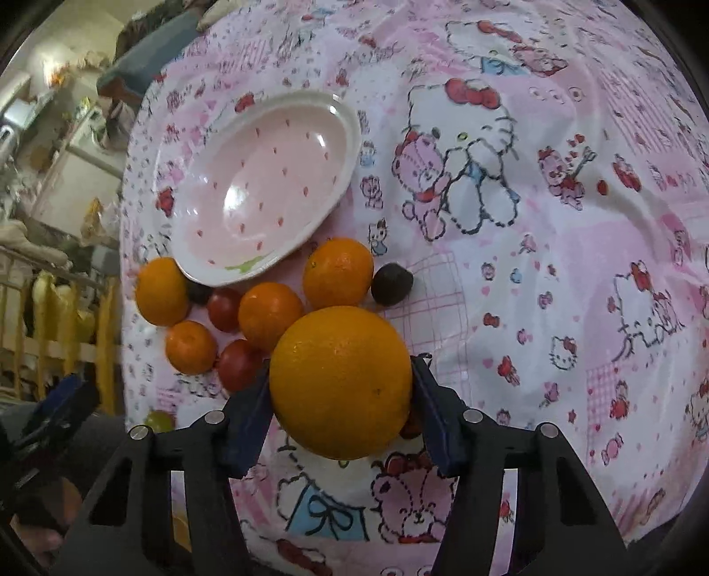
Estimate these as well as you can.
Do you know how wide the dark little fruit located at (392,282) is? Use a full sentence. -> To fit around the dark little fruit located at (392,282), the fingers should spread 0.8 inches.
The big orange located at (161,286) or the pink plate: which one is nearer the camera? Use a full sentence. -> Of the big orange located at (161,286) and the pink plate, the one in front from the camera's view is the big orange.
